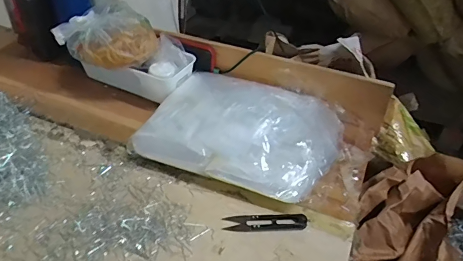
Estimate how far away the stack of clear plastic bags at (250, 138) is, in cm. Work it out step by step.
Edges: (161, 105), (335, 161)
Physical size ≈ 27.3 cm
Size in pixels = √((335 − 161)² + (161 − 105)²) = 183 px
Focal length ≈ 400 px
Distance from the camera = focal length × physical size / size in pixels = 400 × 27.3 / 183 = 59.7 cm
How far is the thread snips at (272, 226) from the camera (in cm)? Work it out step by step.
Edges: (222, 228), (306, 226)
Physical size ≈ 10.5 cm
Size in pixels = √((306 − 222)² + (228 − 226)²) = 84 px
Distance from the camera = focal length × physical size / size in pixels = 400 × 10.5 / 84 = 50.0 cm
